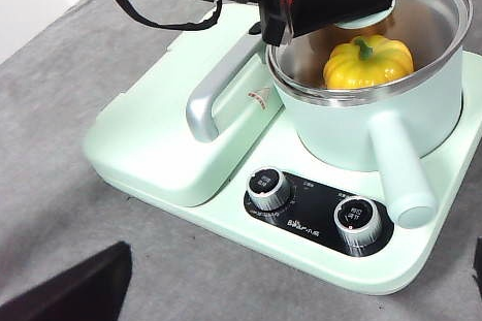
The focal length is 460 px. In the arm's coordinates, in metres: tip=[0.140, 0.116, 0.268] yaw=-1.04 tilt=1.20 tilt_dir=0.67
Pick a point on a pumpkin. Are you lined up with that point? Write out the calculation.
Pumpkin: pixel (368, 61)
Going straight down, the gripper lands: below the image
Offset right in the image ≈ 0.014 m
Offset up in the image ≈ 0.265 m
Image right, in the arm's axes = (cos(yaw), sin(yaw)) = (cos(-1.04), sin(-1.04)) = (0.506, -0.862)
Image up, in the arm's axes = (-sin(yaw), cos(yaw)) = (0.862, 0.506)
Move = offset right × image right + offset up × image up = 0.014 × (0.506, -0.862) + 0.265 × (0.862, 0.506) = (0.236, 0.122) m
New position = tip + move = (0.140, 0.116) + (0.236, 0.122) = (0.376, 0.238) m
Distance to move = √(0.236² + 0.122²) = 0.266 m
Lined up (within 0.02 m)? 0.266 ≥ 0.02, so no
